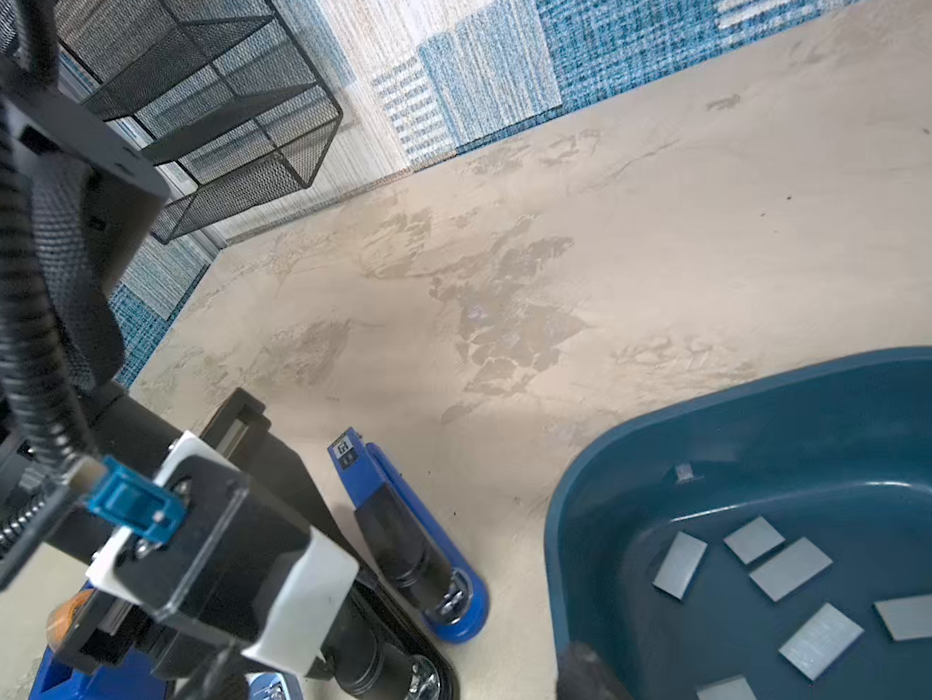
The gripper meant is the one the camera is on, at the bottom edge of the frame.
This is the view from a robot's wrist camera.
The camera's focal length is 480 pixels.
### Which way is the dark blue tub @ (920,457) from the gripper, left or right?
For the dark blue tub @ (920,457), it's right.

### Could you estimate how far the dark blue tub @ (920,457) is from the camera, in centimeters?
Around 18.0 cm.

